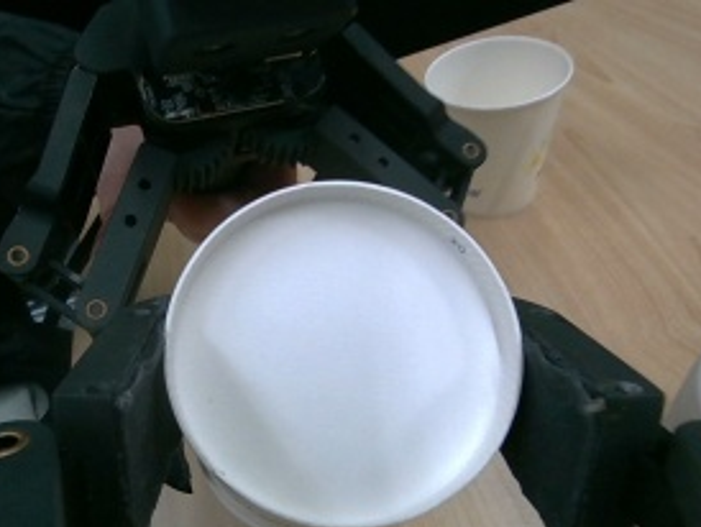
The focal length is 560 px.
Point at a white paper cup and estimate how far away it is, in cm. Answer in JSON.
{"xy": [500, 80], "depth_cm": 32.3}
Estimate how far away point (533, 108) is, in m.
0.27
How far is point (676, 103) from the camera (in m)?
0.36
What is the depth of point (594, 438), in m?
0.07
